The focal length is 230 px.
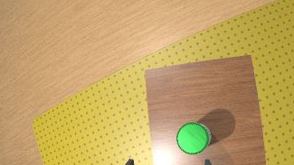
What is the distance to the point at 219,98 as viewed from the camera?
54.5 cm

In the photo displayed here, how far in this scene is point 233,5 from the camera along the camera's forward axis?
1346 millimetres

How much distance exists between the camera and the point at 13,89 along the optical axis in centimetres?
182.4

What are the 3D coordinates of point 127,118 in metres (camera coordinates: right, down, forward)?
(-0.053, 0.098, 0.613)

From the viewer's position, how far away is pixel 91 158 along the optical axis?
0.626 m

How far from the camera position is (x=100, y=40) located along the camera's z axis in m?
1.600

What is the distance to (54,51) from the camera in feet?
5.674

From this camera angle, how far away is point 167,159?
1.823ft

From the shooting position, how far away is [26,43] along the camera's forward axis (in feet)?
6.164

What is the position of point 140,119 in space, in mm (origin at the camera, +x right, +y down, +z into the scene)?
(-18, 99, 601)

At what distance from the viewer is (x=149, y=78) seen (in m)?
0.615
